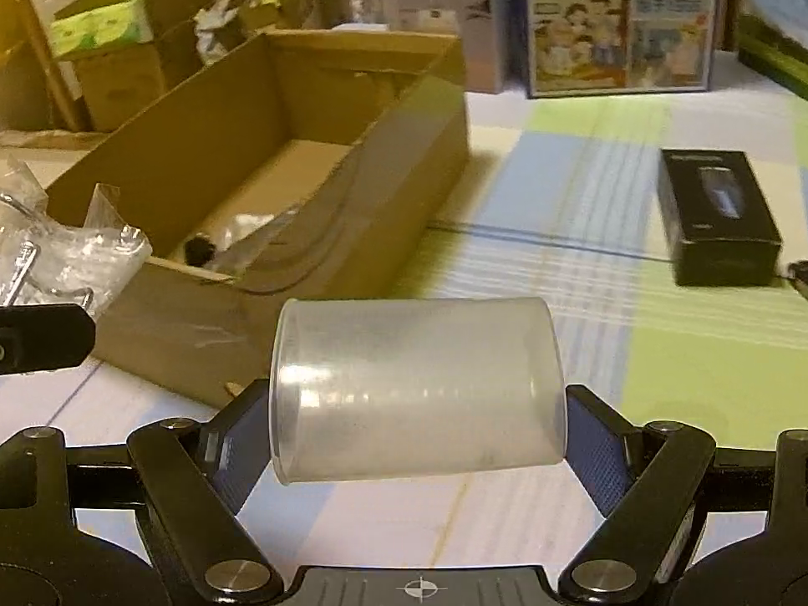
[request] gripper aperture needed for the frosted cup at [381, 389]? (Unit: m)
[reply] I'd estimate 0.041 metres.
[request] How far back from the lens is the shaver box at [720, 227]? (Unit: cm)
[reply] It's roughly 41.9 centimetres from the lens.
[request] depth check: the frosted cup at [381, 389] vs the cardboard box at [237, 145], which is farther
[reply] That's the cardboard box.
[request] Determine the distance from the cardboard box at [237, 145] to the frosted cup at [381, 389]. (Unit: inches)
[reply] Somewhere around 19.9 inches.
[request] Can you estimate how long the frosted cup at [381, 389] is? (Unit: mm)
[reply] It's about 64 millimetres long.
